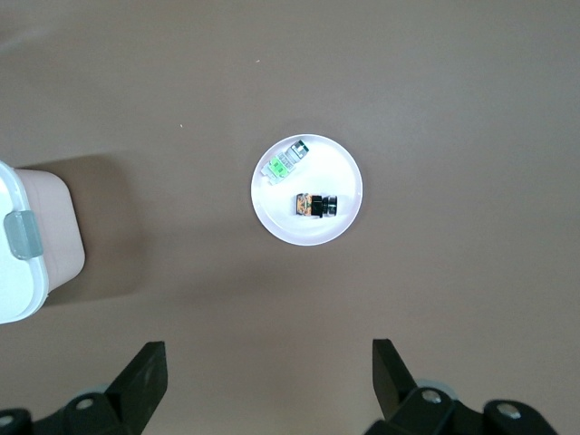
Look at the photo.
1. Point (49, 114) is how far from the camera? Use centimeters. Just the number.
60.3
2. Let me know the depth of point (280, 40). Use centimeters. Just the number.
56.7
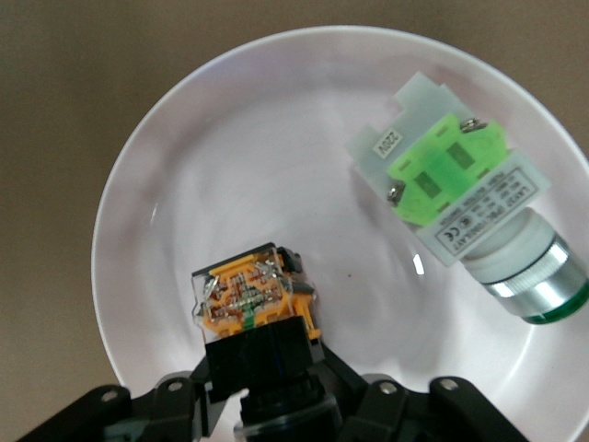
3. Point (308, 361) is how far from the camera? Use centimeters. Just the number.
10.7
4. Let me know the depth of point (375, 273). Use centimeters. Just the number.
13.7
